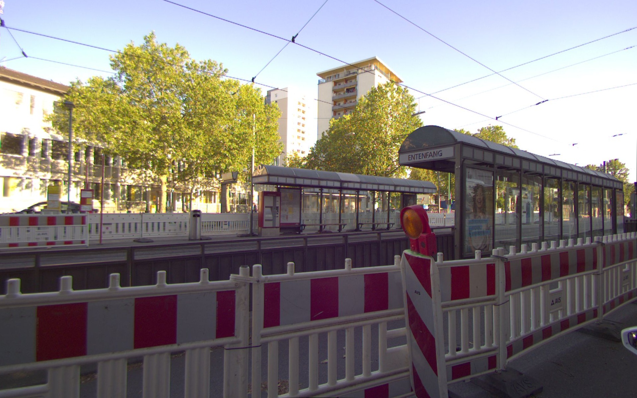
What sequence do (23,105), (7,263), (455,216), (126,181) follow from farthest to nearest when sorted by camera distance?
(126,181) > (23,105) > (7,263) > (455,216)

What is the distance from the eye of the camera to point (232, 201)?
53685mm

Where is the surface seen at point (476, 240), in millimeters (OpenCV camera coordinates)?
(3368, 823, 7070)

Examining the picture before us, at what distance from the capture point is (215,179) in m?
50.3

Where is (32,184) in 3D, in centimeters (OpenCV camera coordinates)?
(-2717, -149, 3075)

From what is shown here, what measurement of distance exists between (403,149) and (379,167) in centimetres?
3761

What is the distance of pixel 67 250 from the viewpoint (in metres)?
2.96

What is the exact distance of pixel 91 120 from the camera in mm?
26121

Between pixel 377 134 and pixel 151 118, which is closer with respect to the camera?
pixel 151 118

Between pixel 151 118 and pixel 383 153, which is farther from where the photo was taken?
pixel 383 153

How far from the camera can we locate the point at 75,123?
2538 centimetres

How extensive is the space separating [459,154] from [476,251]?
2.04 metres

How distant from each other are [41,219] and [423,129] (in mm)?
10694

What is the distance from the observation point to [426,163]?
343 inches

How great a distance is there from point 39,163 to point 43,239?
29.2m

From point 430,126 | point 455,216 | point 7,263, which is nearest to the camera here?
point 455,216

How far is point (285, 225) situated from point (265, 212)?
1.60 meters

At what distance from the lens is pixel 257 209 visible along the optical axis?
1470 centimetres

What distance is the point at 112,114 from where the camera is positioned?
27.0m

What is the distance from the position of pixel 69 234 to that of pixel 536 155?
15128 mm

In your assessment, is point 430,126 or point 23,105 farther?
point 23,105

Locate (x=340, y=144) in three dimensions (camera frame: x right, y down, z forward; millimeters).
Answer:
(3154, -8638, 51813)

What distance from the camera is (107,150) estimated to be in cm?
3123
